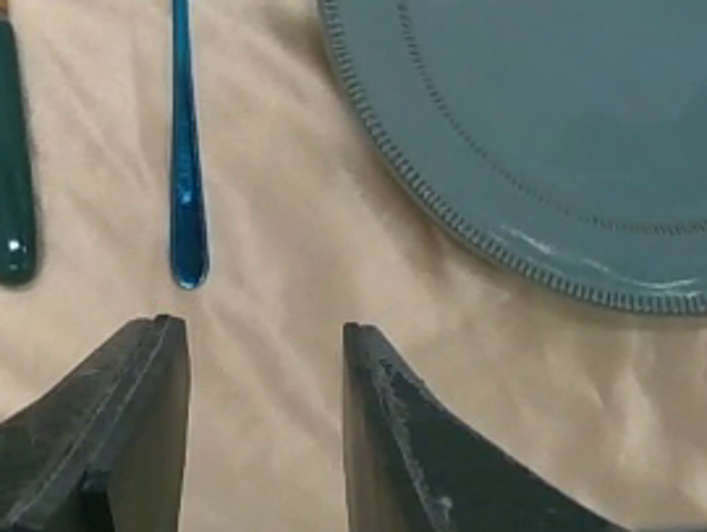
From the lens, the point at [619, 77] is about 34.3 cm away.
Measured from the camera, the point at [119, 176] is 30.8 cm away.
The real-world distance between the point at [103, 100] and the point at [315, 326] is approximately 9.5 cm.
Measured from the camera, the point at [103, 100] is 31.1 cm away.
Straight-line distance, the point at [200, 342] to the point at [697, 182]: 16.9 cm.
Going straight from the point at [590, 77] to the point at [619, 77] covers 1.0 cm.
